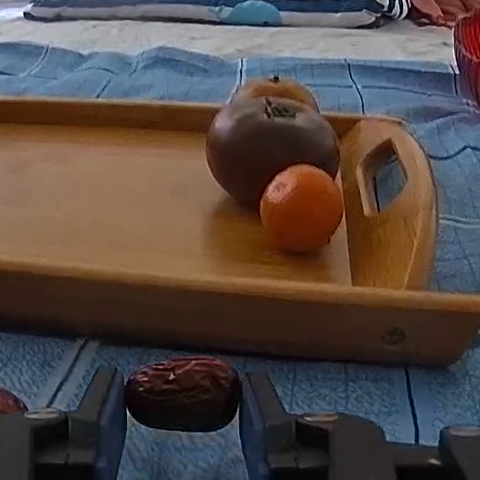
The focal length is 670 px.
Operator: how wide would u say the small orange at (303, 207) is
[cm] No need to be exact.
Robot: 3 centimeters
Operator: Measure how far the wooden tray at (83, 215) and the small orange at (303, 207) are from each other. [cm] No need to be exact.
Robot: 11 centimeters
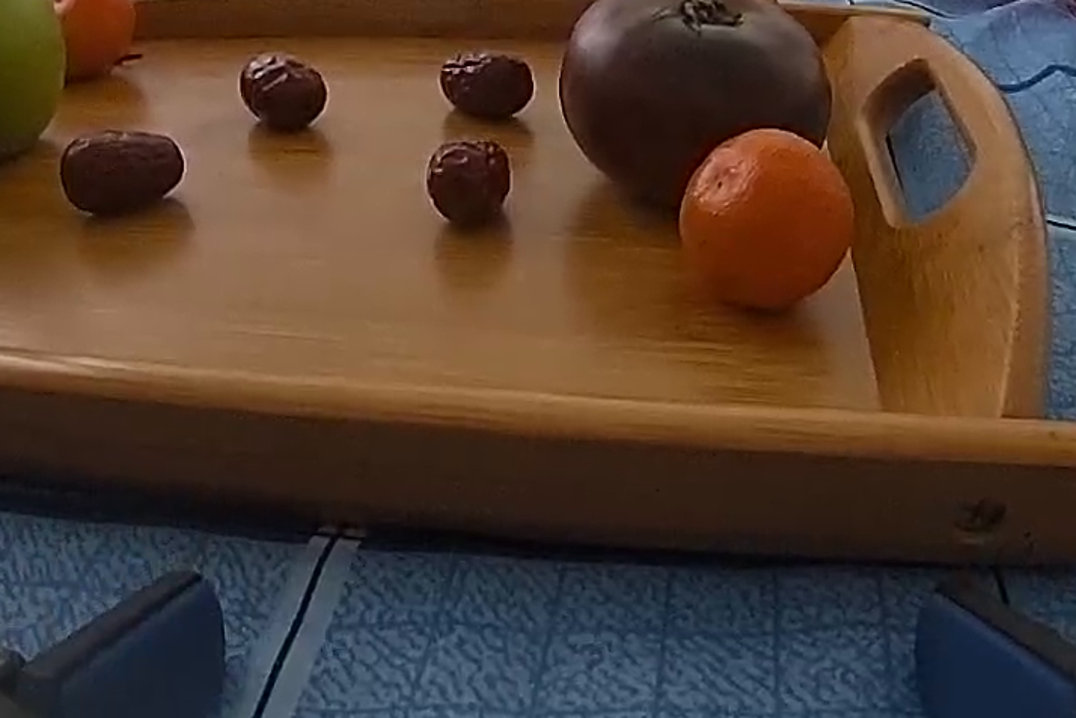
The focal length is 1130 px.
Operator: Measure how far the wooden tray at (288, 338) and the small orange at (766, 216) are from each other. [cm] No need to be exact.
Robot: 10 centimeters
